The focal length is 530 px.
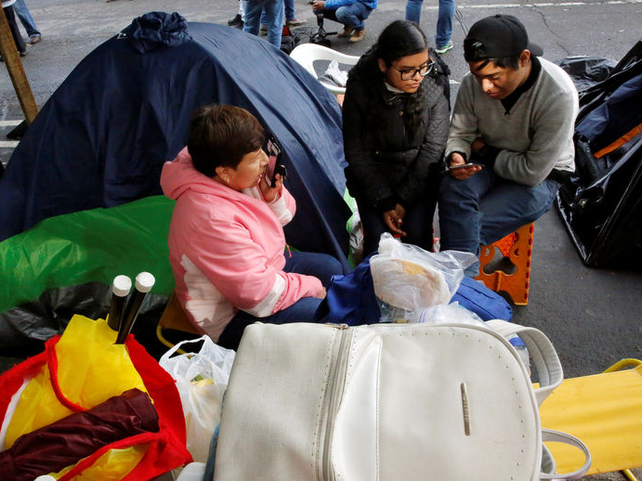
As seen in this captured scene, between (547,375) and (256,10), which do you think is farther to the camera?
(256,10)

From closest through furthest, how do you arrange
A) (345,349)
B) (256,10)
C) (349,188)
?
(345,349), (349,188), (256,10)

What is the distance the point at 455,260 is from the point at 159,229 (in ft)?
4.92

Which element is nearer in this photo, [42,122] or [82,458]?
[82,458]

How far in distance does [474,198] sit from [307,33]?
180 inches

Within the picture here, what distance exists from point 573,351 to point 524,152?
1.00m

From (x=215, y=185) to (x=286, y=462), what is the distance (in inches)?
43.0

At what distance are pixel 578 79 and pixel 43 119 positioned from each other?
3.84 meters

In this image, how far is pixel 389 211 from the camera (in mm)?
2446

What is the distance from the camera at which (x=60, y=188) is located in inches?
101

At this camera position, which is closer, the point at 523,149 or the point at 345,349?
the point at 345,349

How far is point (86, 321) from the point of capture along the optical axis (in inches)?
53.3

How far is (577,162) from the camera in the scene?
3.35m

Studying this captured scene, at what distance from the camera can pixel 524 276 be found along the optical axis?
2693 millimetres

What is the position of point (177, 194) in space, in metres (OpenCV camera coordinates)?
(-0.52, -0.17, 1.91)

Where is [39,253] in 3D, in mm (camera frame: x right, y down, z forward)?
(-1374, 61, 2548)

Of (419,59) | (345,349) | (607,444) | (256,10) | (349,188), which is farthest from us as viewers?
(256,10)

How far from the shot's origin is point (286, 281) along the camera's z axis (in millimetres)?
2042

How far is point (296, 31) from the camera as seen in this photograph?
634cm

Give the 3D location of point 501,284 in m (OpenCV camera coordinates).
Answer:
(0.92, 0.23, 2.74)

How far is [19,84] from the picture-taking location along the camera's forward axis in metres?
3.35

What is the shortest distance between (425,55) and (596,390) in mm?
1408

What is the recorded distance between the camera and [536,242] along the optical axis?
3.22 metres
